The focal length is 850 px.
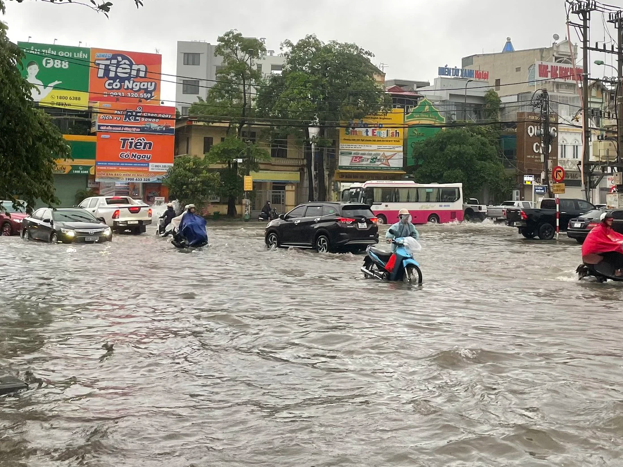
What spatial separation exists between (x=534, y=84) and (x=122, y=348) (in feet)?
223

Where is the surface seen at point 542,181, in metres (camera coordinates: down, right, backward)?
(-3.58, 15.86, -57.50)

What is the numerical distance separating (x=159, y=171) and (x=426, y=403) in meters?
48.2

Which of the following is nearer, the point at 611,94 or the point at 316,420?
the point at 316,420

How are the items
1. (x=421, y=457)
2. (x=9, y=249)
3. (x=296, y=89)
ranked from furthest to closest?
1. (x=296, y=89)
2. (x=9, y=249)
3. (x=421, y=457)

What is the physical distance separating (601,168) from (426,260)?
38349 mm

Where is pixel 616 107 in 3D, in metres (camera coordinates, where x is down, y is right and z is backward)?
(-6.38, 15.36, -41.92)

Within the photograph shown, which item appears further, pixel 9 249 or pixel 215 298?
pixel 9 249

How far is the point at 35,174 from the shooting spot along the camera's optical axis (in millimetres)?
12722

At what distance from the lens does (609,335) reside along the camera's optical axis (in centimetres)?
1055

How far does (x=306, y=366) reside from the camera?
29.0 feet

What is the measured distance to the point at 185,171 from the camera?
53.3m

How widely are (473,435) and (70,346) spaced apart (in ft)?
18.5

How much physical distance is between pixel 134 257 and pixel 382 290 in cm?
1012

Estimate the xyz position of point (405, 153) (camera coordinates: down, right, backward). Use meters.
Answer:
(-5.95, 7.05, -63.28)

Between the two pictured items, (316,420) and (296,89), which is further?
(296,89)

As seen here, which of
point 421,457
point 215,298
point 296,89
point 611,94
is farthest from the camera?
point 296,89

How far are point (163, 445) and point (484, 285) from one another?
1174 centimetres

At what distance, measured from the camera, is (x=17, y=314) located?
1289 centimetres

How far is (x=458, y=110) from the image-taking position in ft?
228

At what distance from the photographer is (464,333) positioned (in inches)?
422

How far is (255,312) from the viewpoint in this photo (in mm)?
12918

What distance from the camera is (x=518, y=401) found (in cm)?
716
